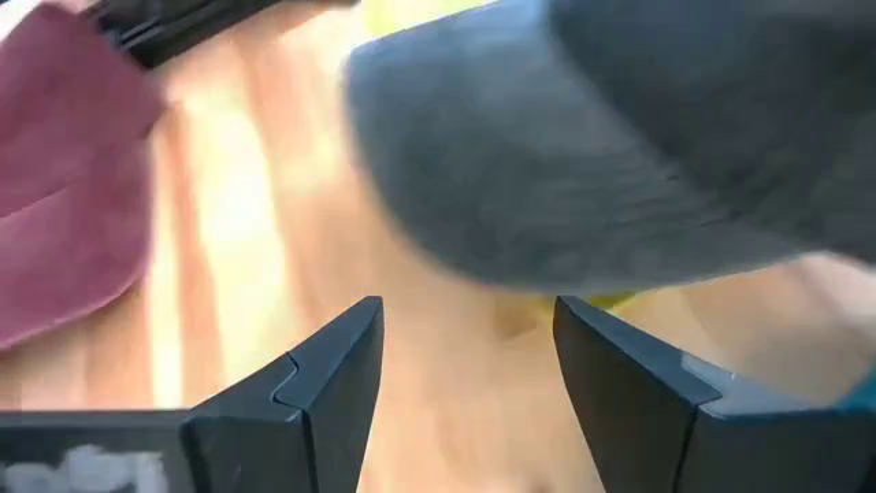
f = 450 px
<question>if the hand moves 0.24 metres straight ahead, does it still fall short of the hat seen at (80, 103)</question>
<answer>no</answer>
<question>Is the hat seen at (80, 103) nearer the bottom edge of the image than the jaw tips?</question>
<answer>no</answer>
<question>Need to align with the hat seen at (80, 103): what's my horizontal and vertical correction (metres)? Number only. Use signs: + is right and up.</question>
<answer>[-0.228, +0.042]</answer>
